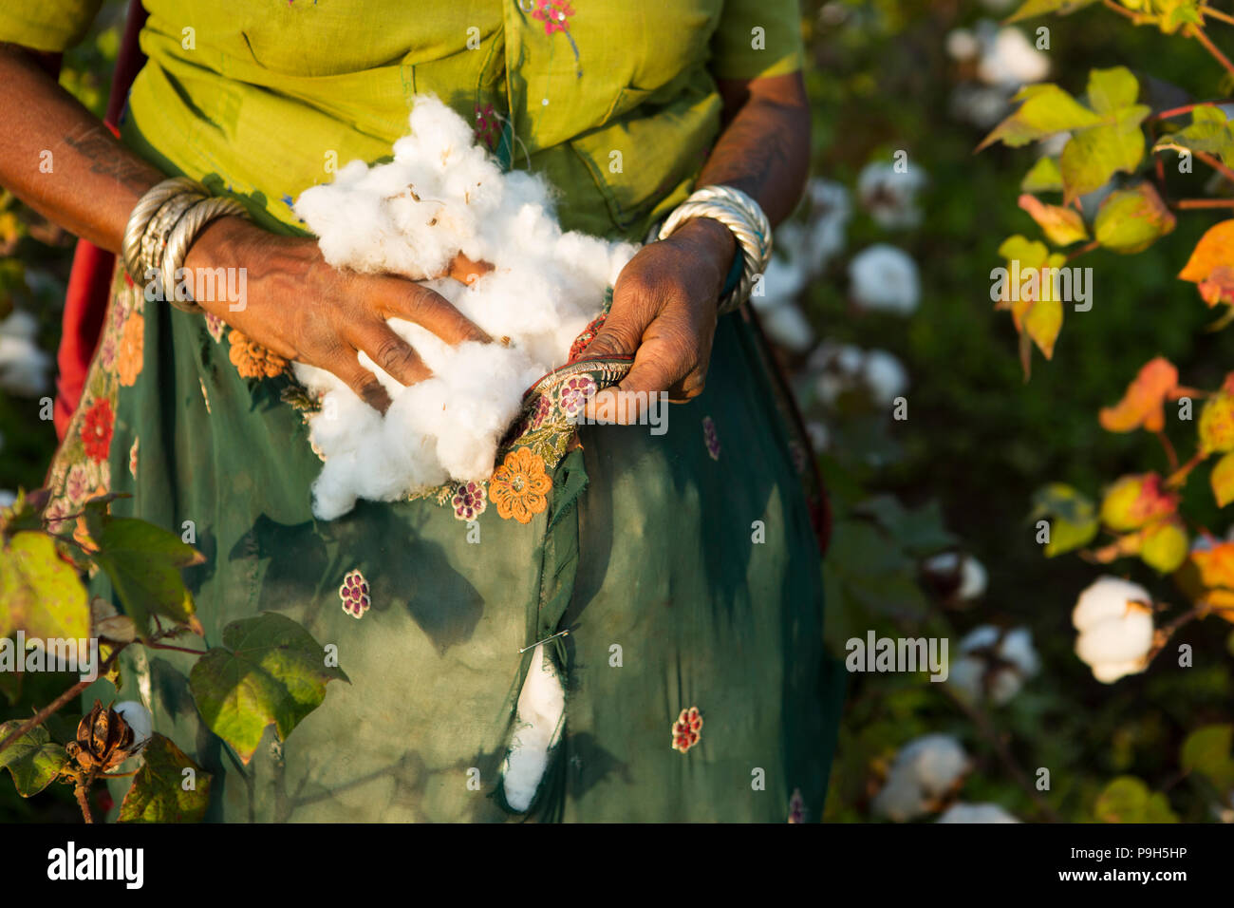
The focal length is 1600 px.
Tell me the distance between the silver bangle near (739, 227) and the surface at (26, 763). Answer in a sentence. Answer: From the silver bangle near (739, 227) to the surface at (26, 763) it is 480mm.
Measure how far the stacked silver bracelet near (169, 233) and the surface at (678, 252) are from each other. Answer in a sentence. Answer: The stacked silver bracelet near (169, 233) and the surface at (678, 252) are 273mm apart.
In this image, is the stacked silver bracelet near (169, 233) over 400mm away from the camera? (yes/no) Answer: Yes.
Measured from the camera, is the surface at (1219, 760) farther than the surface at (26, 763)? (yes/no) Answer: Yes.
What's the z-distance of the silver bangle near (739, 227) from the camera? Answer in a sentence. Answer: The photo places the silver bangle near (739, 227) at a depth of 917mm.
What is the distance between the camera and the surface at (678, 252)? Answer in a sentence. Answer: The camera sees the surface at (678, 252) at a depth of 879mm.
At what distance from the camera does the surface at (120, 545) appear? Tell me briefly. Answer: The camera is separated from the surface at (120, 545) by 769mm.
